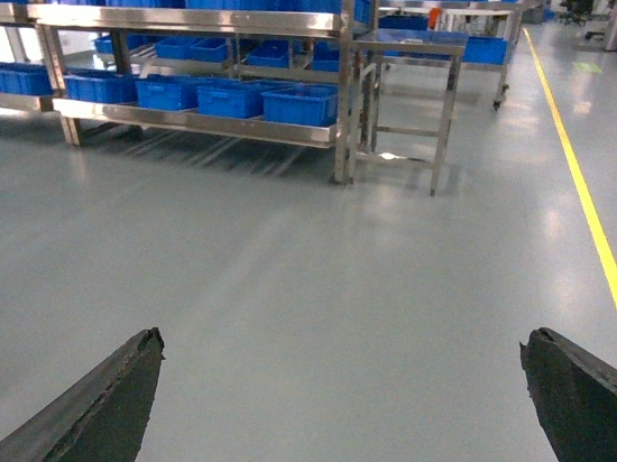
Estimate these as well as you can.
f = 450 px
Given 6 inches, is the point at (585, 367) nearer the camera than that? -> Yep.
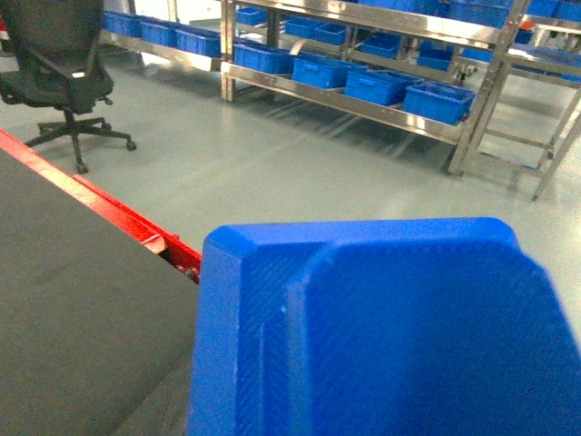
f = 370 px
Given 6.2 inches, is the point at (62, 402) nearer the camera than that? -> Nope.
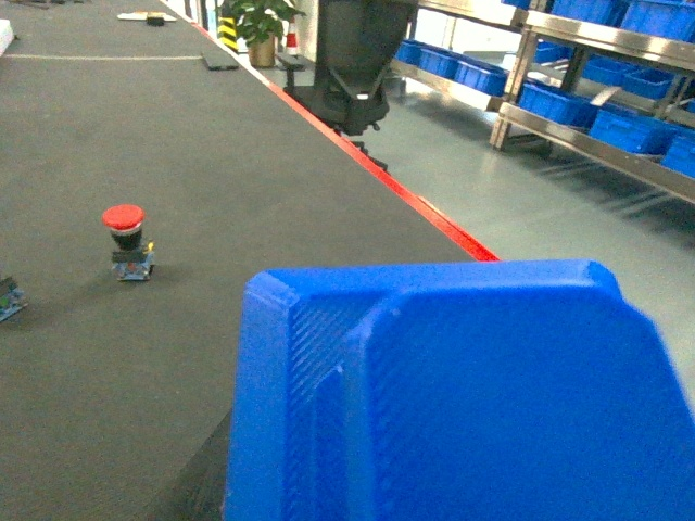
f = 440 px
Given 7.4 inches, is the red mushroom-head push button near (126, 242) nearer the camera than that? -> Nope.
